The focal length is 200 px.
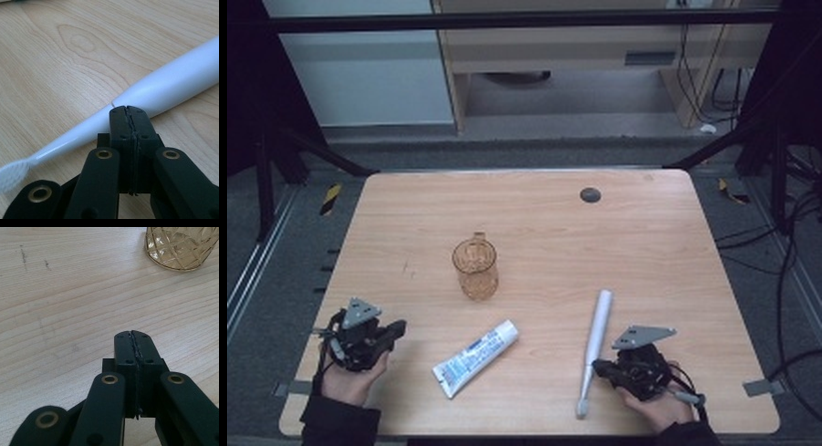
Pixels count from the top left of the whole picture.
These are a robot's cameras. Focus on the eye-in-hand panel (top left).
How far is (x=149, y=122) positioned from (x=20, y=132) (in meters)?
0.093

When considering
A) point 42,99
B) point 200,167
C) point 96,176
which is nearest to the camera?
point 96,176

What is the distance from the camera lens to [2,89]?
152 millimetres

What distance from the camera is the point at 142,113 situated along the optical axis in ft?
0.302

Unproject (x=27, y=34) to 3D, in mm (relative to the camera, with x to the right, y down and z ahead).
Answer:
(-71, -66, 172)

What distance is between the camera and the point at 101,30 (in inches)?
6.29

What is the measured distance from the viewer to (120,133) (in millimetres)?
78

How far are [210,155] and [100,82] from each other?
82mm

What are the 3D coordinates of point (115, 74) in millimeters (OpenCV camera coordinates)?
(4, -25, 141)

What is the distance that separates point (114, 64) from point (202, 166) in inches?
3.43

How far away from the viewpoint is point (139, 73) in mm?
138

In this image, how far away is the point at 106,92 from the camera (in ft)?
0.446

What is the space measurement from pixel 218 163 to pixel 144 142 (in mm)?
59

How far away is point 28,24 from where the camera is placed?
0.178 m

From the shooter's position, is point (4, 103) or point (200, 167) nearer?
point (200, 167)

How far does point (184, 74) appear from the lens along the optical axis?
114mm

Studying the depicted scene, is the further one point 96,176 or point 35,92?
point 35,92
